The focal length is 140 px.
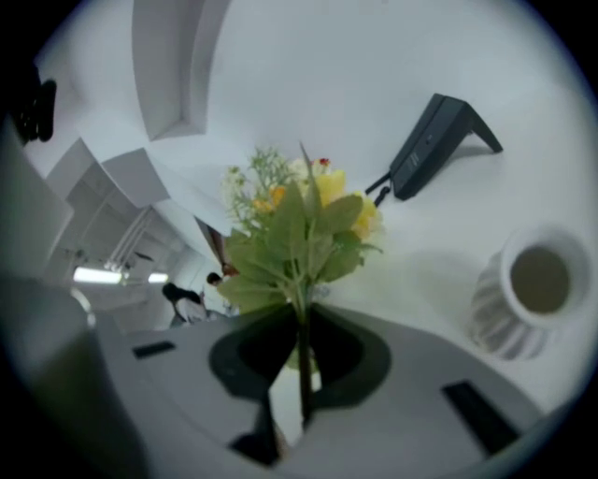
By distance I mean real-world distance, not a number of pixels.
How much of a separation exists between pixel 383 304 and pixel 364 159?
1.036 ft

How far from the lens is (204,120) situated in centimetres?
35.6

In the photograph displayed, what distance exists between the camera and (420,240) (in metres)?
0.17

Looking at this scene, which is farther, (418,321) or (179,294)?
(179,294)

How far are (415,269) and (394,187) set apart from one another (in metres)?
0.16

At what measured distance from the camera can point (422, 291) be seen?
131 mm

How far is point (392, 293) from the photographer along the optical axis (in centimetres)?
16.5

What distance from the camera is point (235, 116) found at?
12.72 inches

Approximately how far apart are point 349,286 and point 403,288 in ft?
0.32

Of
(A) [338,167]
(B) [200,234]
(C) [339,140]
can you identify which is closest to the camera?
(C) [339,140]

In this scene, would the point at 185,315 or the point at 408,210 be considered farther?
the point at 185,315

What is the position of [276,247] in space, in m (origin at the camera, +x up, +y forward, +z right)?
(-0.010, 0.106, -0.020)

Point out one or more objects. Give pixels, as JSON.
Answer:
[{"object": "black telephone", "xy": [431, 140]}, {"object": "white ribbed vase", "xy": [520, 302]}]

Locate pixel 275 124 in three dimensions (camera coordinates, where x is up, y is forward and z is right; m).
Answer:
(0.294, 0.316, -0.071)

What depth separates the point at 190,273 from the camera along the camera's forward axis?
421.1 centimetres

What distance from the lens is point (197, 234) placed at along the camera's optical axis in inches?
61.43

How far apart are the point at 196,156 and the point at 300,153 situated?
364 mm

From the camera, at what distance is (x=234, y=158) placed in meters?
0.45
